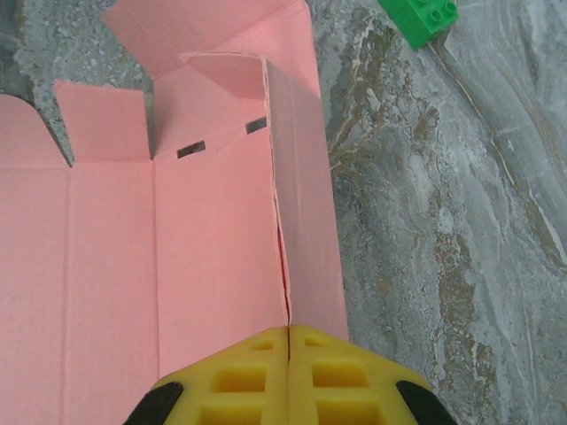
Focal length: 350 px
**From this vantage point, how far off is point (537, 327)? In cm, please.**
That's 23.0 centimetres.

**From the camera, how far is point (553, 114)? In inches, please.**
The depth is 10.8 inches.

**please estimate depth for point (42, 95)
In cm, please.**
I'd estimate 17.9 centimetres.

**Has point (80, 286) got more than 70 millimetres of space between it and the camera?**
yes

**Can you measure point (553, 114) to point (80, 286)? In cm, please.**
Close to 34.7 centimetres.

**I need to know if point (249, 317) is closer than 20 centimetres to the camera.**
yes

